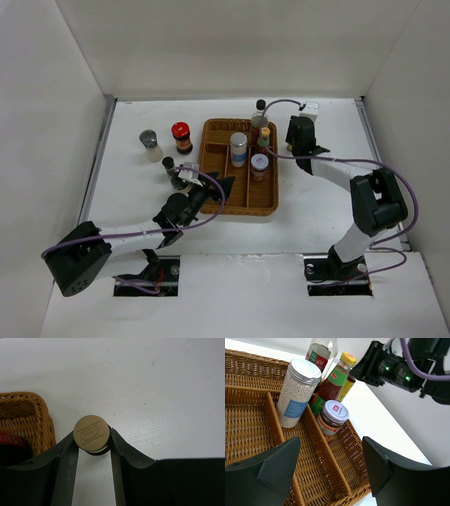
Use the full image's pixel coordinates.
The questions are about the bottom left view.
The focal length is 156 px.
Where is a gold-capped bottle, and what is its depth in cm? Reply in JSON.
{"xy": [91, 431], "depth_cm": 11.5}
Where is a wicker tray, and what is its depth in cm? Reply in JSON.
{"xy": [20, 410], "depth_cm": 25.8}
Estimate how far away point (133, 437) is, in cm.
26.8
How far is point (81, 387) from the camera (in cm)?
30.0
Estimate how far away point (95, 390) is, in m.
0.297
